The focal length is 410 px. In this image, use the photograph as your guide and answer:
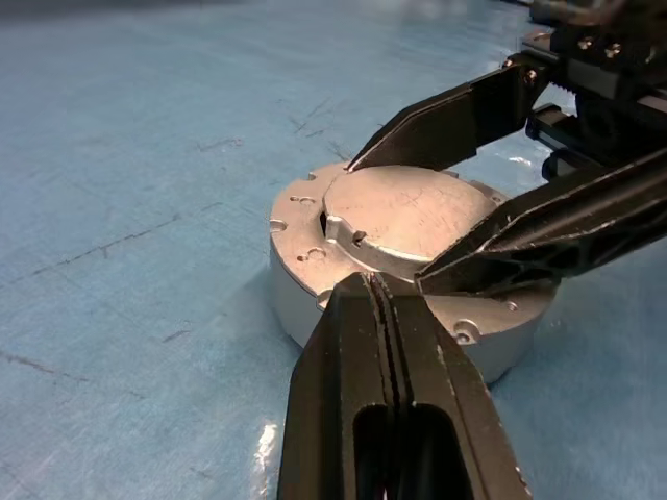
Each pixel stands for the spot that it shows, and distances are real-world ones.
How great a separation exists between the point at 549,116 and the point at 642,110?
0.042 meters

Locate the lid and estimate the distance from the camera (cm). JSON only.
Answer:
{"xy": [401, 213], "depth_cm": 12.8}

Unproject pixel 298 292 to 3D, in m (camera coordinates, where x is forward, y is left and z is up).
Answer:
(0.114, 0.010, -0.010)

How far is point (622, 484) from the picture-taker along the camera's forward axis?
0.382 feet

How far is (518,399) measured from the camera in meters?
0.132

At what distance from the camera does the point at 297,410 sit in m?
0.063

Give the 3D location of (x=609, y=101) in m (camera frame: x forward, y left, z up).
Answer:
(0.122, -0.083, 0.047)

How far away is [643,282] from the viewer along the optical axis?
0.187 meters

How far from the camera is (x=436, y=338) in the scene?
0.071 m

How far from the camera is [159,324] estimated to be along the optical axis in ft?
0.454

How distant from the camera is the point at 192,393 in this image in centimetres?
12.1

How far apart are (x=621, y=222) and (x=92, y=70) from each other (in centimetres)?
37.6

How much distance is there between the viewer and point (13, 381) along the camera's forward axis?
11.8 centimetres

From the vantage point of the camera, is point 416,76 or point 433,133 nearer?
point 433,133

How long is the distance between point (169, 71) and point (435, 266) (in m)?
0.319

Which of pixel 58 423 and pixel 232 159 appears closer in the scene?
pixel 58 423

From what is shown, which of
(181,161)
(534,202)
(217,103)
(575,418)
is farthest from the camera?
(217,103)

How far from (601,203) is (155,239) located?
0.523ft

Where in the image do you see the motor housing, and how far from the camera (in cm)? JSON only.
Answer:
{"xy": [313, 301], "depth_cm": 11.0}
